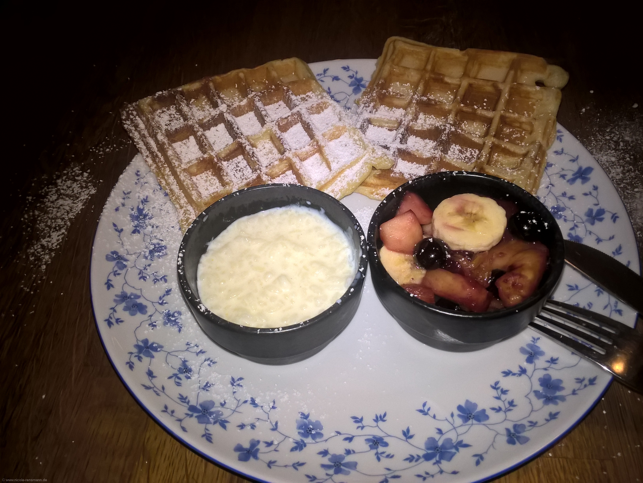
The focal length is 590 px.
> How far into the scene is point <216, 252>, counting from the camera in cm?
28.6 cm
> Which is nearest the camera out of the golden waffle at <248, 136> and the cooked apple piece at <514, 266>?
the cooked apple piece
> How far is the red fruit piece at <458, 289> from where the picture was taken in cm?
25.3 cm
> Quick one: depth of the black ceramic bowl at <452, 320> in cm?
24.4 cm
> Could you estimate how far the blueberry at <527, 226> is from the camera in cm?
26.7 cm
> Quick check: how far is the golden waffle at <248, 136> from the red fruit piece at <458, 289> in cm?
16.0 cm
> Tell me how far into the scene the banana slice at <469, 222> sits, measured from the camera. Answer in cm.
27.0 cm
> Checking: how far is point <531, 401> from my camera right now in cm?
25.6 cm
